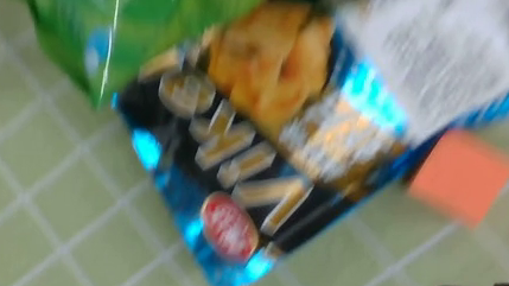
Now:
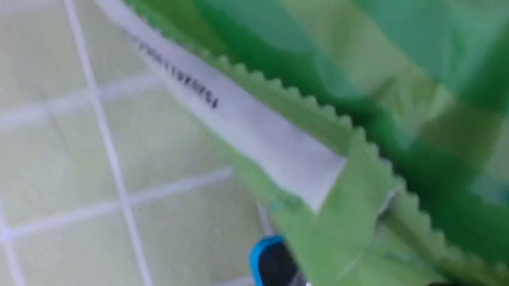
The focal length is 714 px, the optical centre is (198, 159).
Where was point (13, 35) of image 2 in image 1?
out of view
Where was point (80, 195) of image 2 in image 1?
[23, 115]
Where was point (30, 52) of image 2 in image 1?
out of view
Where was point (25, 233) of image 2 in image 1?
[2, 150]
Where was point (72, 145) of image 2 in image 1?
[9, 90]
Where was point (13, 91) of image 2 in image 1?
out of view
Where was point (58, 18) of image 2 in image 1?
out of view
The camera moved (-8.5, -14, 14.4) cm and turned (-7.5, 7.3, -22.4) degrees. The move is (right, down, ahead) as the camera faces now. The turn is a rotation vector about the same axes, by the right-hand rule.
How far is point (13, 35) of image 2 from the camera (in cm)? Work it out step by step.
In image 1: out of view, so can't triangulate
Depth ≈ 25.9 cm
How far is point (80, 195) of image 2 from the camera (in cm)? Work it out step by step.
In image 1: (23, 115)
Lens distortion: small
Without the rotation = (23, 115) rotated by (7.5, -7.3, 22.4) degrees = (-29, -68)
Shift in y = -68 - 195 = -263 px
Pixels from centre = -68 - 159 = -227 px
Depth = (focal length * move down - pixels from centre * move ahead) / shift = (714 * (-14) - (-227) * 14.4) / (-263) = (-9996 - (-3268.8)) / (-263) = -6727.2 / (-263) = 25.6 cm
